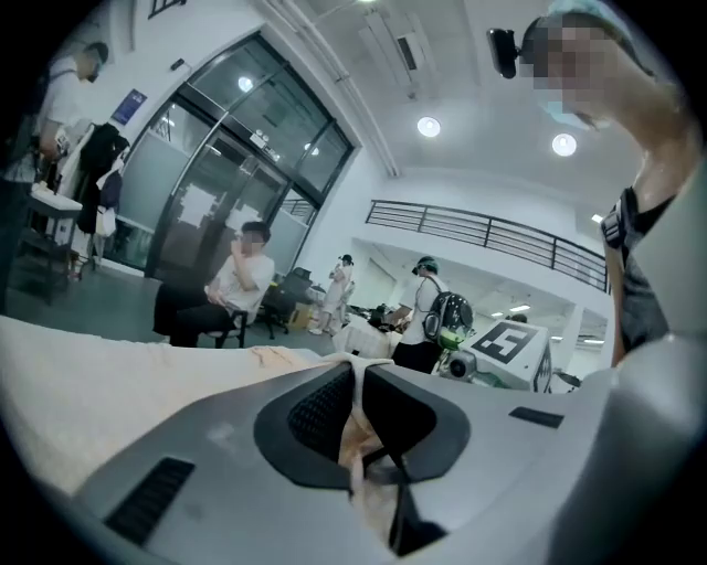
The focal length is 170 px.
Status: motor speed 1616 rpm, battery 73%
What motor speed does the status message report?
1616 rpm

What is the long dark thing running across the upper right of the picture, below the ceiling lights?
It is a metal railing along an upper level.

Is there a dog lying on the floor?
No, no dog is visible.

For the spot at <412, 150> and the spot at <483, 161>, how much farther from the camera is the first? Use metres.
About 0.67 m

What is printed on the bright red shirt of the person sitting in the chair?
The shirt is white, not red.

Depth of the spot at <512, 255> from the viewer? Use metres.
About 2.54 m

How far does the spot at <252, 365> lie from the point of view of this shot? Use metres.
About 0.42 m

Estimate the distance from the camera to the seated person located at <239, 290>. Use metres.
About 1.09 m

